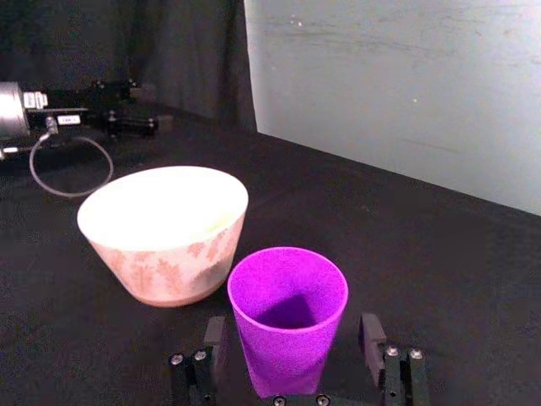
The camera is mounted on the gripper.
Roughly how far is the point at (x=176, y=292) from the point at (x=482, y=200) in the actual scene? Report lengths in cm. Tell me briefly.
Looks like 38.7cm.
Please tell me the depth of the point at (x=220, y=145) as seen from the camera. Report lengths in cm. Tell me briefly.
59.9cm, roughly.
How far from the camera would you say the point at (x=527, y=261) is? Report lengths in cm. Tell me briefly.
About 32.6cm from the camera.
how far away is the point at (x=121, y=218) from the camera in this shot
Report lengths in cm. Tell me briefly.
30.3cm, roughly.
